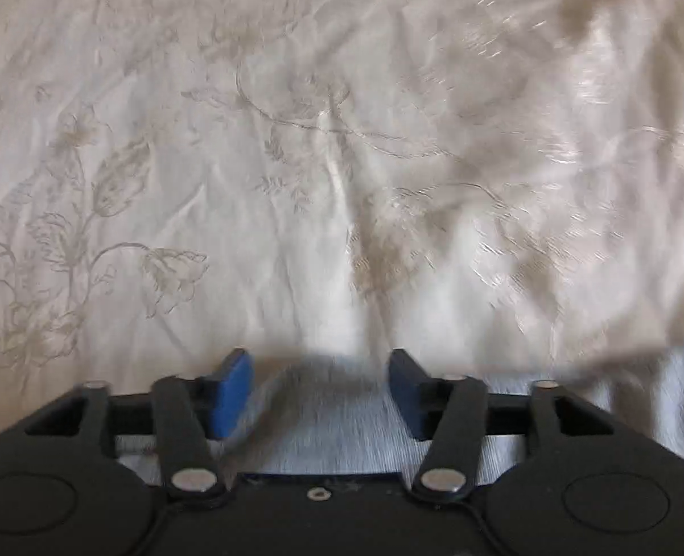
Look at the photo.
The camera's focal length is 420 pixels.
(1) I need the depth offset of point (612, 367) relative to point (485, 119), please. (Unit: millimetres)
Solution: -47 mm
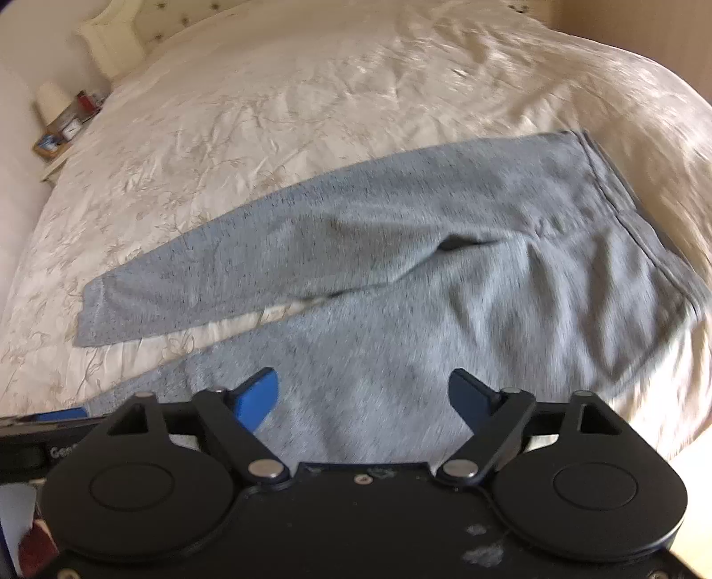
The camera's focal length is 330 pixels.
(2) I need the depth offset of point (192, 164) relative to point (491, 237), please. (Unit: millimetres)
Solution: 207 mm
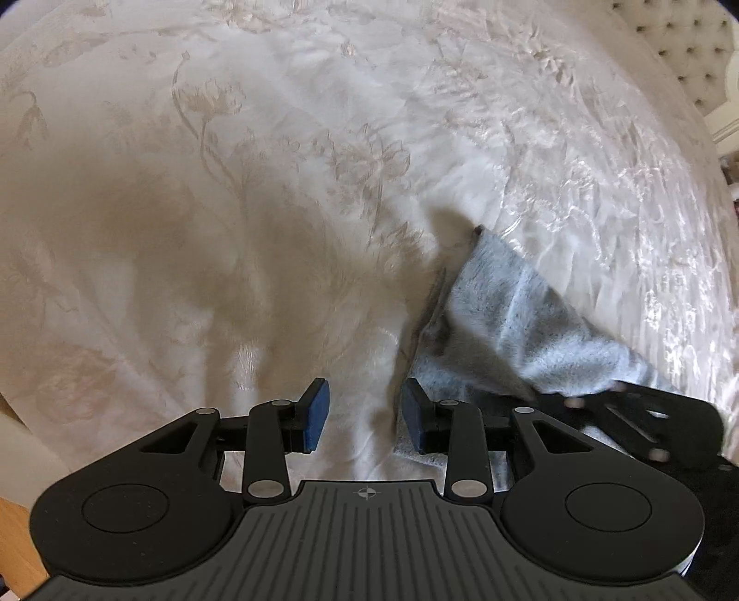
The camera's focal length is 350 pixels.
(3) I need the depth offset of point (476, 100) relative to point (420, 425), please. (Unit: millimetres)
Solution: 189 mm
